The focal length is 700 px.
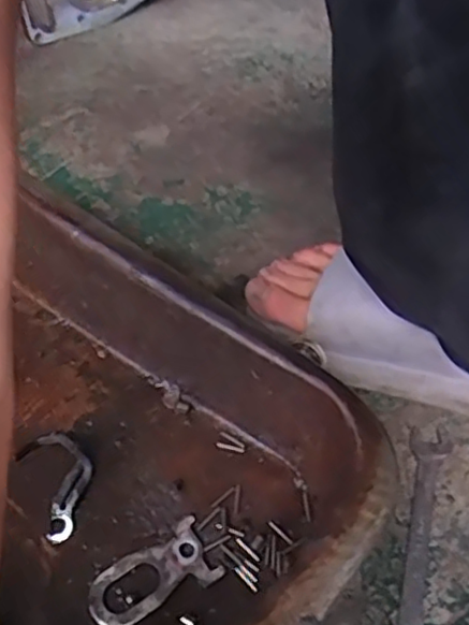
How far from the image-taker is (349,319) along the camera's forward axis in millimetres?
476

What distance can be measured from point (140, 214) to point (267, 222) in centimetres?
11.3

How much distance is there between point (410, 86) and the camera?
0.309 metres

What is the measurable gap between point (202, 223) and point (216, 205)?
26mm

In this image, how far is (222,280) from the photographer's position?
575 millimetres

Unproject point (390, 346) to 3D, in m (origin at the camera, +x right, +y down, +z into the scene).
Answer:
(0.104, 0.023, 0.474)

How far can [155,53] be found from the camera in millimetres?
801

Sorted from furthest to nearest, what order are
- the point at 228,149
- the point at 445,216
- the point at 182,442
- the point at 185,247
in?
the point at 228,149 → the point at 185,247 → the point at 182,442 → the point at 445,216

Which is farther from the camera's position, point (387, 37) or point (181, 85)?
point (181, 85)

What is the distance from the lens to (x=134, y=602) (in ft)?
1.243

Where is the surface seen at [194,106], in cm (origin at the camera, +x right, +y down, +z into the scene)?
(-4.2, -21.3, 74.7)

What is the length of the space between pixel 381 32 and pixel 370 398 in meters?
0.279

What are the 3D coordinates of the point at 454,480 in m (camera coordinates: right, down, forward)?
(0.143, 0.110, 0.459)

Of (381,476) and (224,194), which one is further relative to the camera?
(224,194)

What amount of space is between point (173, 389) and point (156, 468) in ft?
0.184

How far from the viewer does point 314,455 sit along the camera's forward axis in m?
0.401

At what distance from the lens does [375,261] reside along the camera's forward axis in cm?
36.6

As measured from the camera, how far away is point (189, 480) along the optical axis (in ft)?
1.395

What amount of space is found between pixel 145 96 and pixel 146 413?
410 millimetres

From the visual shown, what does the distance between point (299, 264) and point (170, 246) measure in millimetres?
124

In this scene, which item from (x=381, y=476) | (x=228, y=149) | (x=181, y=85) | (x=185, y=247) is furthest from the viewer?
(x=181, y=85)

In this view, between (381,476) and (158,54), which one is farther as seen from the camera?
(158,54)

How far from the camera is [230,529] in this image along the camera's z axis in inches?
15.85
